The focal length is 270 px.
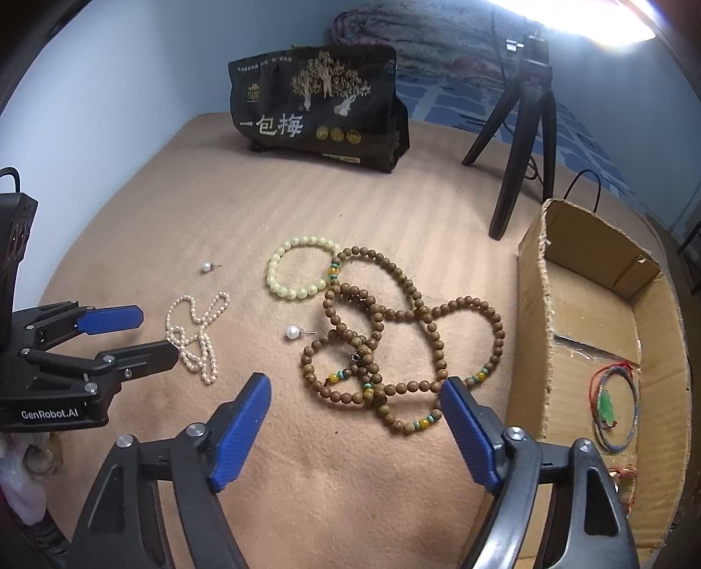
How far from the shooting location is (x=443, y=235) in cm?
22.0

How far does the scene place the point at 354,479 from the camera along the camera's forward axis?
0.426 ft

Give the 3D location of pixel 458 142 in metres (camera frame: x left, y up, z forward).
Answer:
(-0.153, 0.233, 0.317)

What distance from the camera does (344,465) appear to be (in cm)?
13.4

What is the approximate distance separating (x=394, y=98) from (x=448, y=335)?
0.224 meters

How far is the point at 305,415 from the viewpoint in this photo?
15.0 centimetres

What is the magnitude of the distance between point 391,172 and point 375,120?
66mm

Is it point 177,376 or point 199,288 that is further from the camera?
point 199,288

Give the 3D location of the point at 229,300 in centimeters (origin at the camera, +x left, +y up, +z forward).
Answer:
(9.6, 0.3, 19.5)

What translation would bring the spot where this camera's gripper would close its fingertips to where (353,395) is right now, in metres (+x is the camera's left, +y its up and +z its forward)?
(0.001, -0.016, 0.018)

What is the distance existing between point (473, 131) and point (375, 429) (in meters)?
0.486

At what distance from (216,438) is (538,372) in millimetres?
136

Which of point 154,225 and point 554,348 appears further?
point 154,225

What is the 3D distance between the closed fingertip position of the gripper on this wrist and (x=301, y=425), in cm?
5.1

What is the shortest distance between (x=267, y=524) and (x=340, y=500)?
0.049m

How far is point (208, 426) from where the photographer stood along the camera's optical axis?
7.5 centimetres

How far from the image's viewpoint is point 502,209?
0.695 ft

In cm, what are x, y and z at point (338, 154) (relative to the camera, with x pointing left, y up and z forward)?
(1.6, 16.9, 27.1)

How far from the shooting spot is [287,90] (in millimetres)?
232

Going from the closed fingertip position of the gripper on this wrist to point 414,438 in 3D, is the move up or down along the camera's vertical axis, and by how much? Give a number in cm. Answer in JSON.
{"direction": "down", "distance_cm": 4.2}

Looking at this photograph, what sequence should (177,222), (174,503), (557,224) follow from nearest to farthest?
(174,503) → (557,224) → (177,222)

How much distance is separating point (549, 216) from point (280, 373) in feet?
0.758

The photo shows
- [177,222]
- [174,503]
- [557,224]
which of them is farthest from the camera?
[177,222]

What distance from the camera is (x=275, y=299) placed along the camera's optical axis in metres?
0.194

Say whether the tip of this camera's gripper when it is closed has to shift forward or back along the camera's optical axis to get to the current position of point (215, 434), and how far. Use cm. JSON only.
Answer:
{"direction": "back", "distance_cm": 5.9}

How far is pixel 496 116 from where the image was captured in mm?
204
